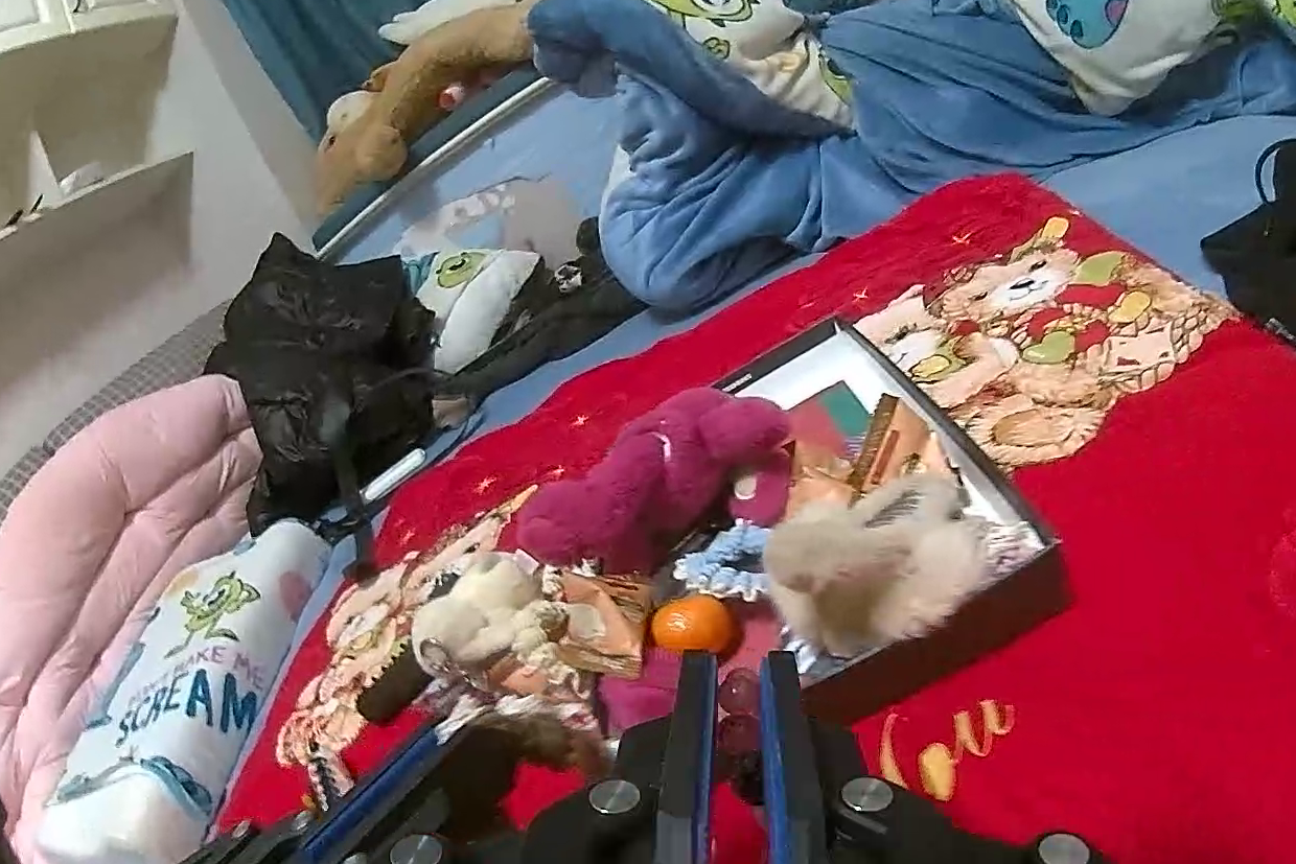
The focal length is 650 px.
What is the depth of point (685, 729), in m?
0.10
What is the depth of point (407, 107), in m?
1.06
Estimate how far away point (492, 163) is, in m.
1.18
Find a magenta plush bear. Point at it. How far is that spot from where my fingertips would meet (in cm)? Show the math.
Where the fingertips would meet: at (737, 682), depth ≈ 12.9 cm
Magenta plush bear: at (668, 468), depth ≈ 34.8 cm
Ahead = object depth - fingertip depth = 34.8 - 12.9 = 21.9 cm
Right of the fingertips ≈ -3.6 cm
Down from the fingertips ≈ -5.6 cm
Total distance = √(ahead² + right² + down²) = √(21.9² + (-3.6)² + (-5.6)²) = 22.9 cm
